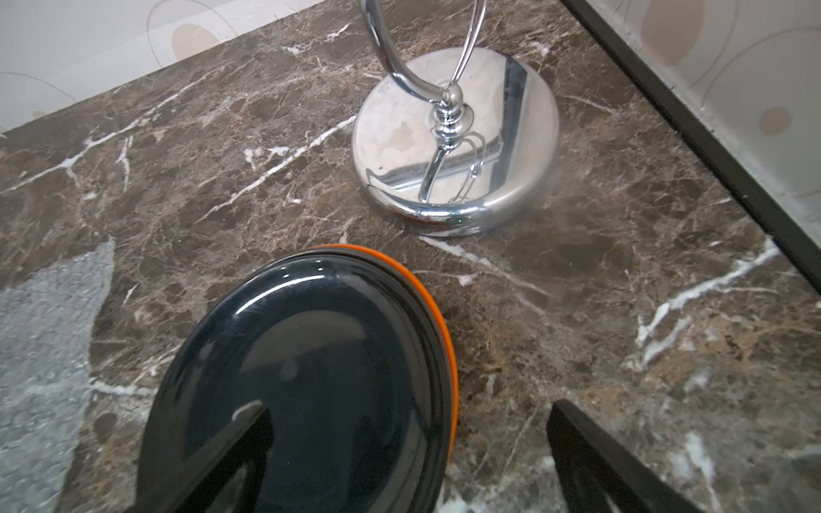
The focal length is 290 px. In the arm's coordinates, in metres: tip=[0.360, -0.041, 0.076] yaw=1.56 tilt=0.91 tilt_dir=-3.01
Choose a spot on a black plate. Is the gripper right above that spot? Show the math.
Black plate: pixel (323, 340)
Going straight down, the gripper lands at: (427, 412)
Error right in the image ≈ -0.060 m
Error up in the image ≈ 0.033 m
Image right, in the arm's axes = (cos(yaw), sin(yaw)) = (cos(1.56), sin(1.56)) = (0.011, 1.000)
Image up, in the arm's axes = (-sin(yaw), cos(yaw)) = (-1.000, 0.011)
Move = error right × image right + error up × image up = -0.060 × (0.011, 1.000) + 0.033 × (-1.000, 0.011) = (-0.034, -0.060) m
Goal = tip + move = (0.360, -0.041) + (-0.034, -0.060) = (0.326, -0.101) m
Length of the move = √((-0.034)² + (-0.060)²) = 0.069 m
Lined up (within 0.02 m)? 0.069 ≥ 0.02, so no
